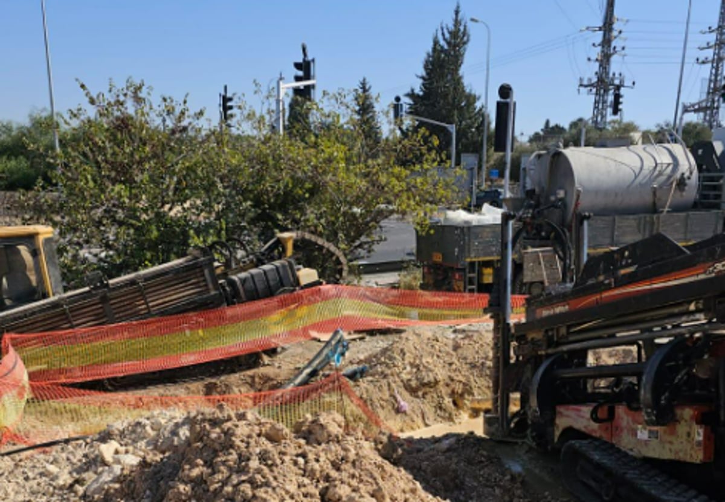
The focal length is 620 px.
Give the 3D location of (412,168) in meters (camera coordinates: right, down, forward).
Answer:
(1.04, -1.72, 12.87)

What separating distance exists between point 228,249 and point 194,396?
12.6 feet

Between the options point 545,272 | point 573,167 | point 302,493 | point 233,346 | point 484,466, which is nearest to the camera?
point 302,493

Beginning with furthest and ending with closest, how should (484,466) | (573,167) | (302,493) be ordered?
(573,167) > (484,466) > (302,493)

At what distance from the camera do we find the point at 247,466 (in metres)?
3.76

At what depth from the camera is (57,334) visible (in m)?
7.91

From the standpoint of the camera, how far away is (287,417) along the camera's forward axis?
6043mm

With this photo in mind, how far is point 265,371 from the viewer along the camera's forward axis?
8664mm

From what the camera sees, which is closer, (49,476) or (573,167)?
(49,476)

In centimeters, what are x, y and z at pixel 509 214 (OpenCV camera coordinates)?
(128, -32, 538)

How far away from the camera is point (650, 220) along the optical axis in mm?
13305

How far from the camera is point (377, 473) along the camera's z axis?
3.91 meters

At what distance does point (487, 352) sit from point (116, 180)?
23.2 feet

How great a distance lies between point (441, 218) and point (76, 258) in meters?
7.17

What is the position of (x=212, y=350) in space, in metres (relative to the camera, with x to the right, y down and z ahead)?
(-2.10, 1.39, 8.60)

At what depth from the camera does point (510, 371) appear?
17.9 ft

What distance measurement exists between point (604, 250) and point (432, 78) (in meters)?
43.1

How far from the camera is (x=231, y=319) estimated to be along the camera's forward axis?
28.7 ft

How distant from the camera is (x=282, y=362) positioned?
9164mm

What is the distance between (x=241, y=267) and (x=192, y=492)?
21.9 feet

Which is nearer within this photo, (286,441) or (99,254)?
(286,441)

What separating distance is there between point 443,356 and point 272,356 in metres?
2.85

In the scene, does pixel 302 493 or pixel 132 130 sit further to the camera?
pixel 132 130
